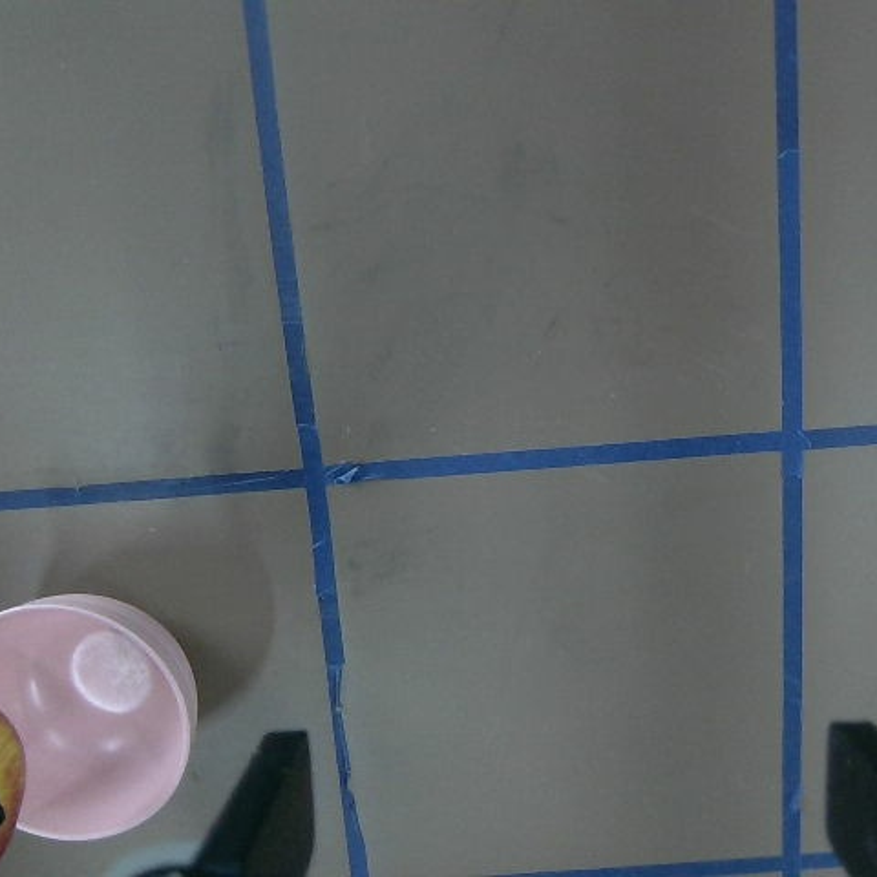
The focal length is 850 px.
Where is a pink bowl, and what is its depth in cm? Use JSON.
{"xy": [88, 676], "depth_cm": 44.0}
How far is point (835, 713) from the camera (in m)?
0.44
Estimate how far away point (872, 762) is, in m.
0.13
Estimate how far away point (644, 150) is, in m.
0.39
